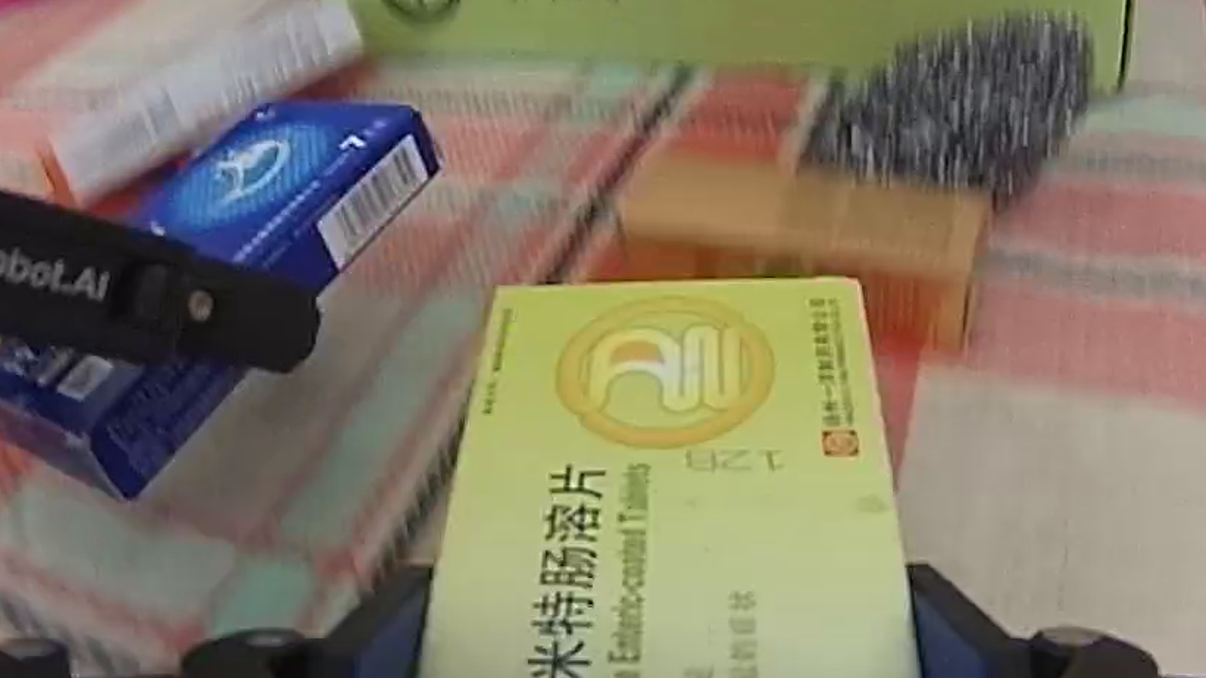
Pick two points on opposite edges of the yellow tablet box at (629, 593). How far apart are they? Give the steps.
Physical size ≈ 5.8 cm
Edge pixels: (429, 596), (907, 590)
Size in pixels = √((907 - 429)² + (596 - 590)²) = 478 px
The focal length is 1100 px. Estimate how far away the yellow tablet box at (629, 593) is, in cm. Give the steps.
Distance = focal length · physical size / size in pixels = 1100 · 5.8 / 478 = 13.3 cm
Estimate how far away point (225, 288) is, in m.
0.164
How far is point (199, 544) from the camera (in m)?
0.217
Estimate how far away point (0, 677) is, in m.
0.077
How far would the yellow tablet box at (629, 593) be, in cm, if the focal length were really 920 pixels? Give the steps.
Distance = focal length · physical size / size in pixels = 920 · 5.8 / 478 = 11.2 cm
